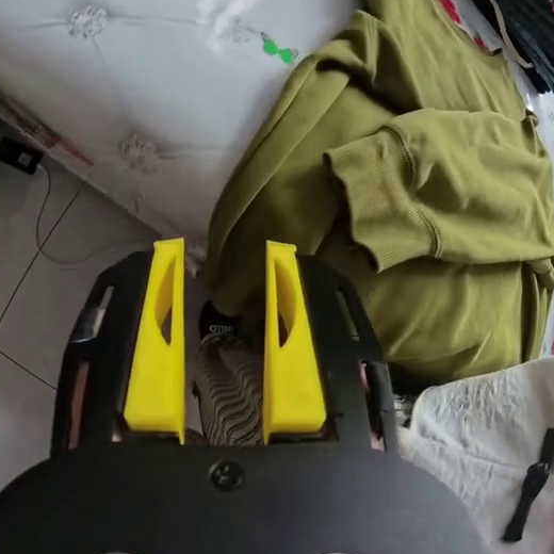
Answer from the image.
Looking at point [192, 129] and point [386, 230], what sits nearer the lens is point [192, 129].
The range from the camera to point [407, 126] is 25 cm.
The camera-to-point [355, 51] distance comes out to 25 cm.
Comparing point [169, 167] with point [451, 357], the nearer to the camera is point [169, 167].
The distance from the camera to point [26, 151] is 80 cm.
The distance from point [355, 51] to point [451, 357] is 38 cm.
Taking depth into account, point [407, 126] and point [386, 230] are 11 cm apart.
